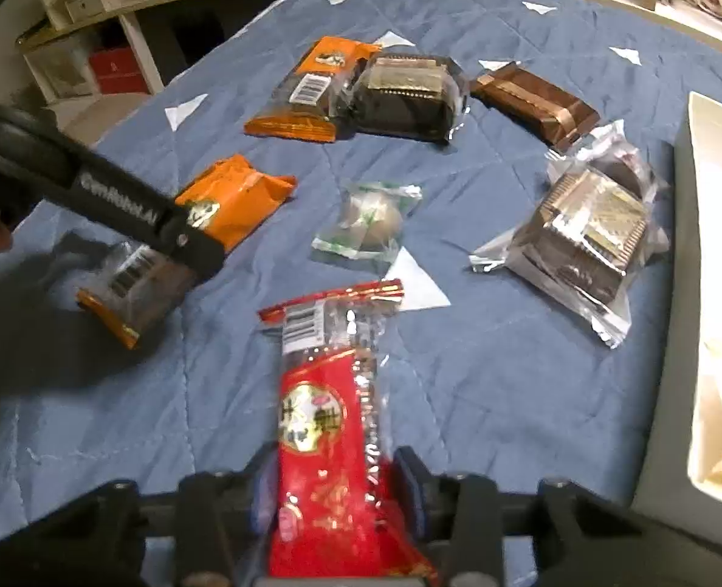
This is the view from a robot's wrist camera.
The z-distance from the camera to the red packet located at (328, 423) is 0.135 metres.
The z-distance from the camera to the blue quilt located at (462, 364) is 0.188 metres.
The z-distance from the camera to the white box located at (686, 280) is 0.165 metres.
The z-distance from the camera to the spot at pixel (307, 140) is 0.287 metres.
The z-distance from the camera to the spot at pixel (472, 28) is 0.358 metres.
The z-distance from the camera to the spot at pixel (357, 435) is 0.133 metres.
